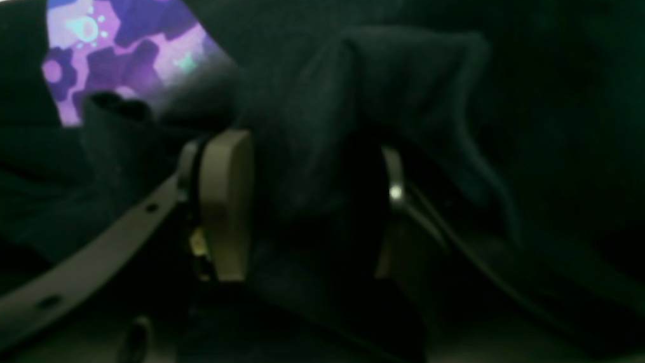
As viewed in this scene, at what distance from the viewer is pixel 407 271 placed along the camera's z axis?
85 millimetres

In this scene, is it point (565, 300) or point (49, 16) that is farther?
point (49, 16)

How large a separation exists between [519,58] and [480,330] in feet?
0.280

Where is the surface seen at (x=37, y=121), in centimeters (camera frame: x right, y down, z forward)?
(-10.8, -2.3, 12.4)

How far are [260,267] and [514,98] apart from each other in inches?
3.74

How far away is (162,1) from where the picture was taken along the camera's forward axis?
0.415 ft

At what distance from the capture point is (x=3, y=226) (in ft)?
0.390

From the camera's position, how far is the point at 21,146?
123 mm

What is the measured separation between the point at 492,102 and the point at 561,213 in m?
0.040

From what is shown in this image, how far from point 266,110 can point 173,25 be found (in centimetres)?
5.4

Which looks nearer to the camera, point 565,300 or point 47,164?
point 565,300

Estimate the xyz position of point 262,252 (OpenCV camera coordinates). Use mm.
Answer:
(-19, 22, 110)

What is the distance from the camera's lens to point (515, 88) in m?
0.111

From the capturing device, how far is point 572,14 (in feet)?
0.357

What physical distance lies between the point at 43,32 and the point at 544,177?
190mm

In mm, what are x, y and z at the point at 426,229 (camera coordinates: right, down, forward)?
(22, 10, 76)

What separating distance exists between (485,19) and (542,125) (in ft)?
0.122

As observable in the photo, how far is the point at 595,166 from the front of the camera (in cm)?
11.0

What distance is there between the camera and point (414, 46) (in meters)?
0.098

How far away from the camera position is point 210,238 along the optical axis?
3.42 inches
